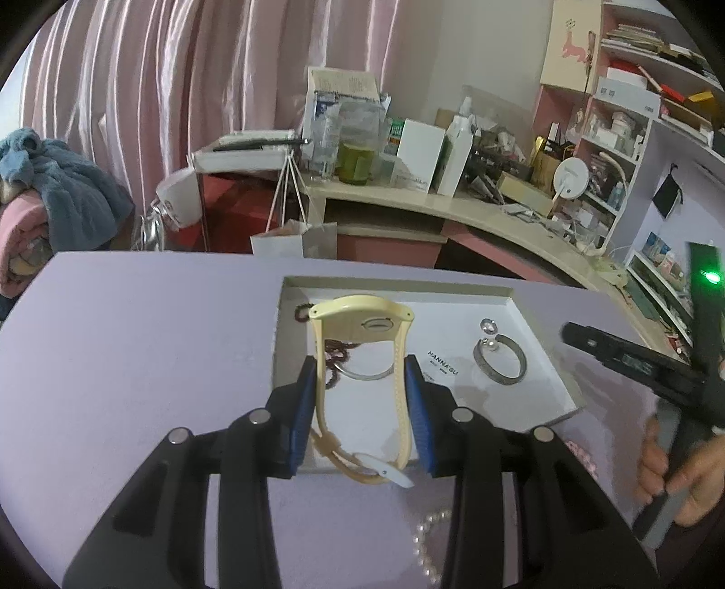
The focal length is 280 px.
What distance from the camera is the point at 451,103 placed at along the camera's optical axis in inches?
32.46

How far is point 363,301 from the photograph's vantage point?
12.2cm

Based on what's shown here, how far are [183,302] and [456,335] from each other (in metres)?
0.302

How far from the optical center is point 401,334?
0.420 ft

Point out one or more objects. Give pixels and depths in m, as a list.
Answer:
- cream watch [362, 325]: 0.130 m
- white tray [534, 317]: 0.315 m

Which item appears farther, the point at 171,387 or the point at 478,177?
the point at 478,177

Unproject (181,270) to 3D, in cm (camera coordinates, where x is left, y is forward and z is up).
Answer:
(22.6, 29.6, 3.3)

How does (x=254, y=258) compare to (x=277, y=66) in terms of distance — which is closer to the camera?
(x=254, y=258)

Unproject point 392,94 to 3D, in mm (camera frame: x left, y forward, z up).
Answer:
(-109, 783, 702)

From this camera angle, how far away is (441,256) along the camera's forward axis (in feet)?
2.634

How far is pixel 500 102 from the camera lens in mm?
799

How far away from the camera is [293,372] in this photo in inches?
8.70

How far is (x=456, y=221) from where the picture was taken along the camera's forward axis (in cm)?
69.8

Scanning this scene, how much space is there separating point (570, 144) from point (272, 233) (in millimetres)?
1155

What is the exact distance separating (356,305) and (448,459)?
0.075 metres

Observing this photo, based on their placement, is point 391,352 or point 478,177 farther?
point 478,177

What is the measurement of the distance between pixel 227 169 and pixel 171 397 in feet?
1.552

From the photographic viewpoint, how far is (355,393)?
0.723 feet
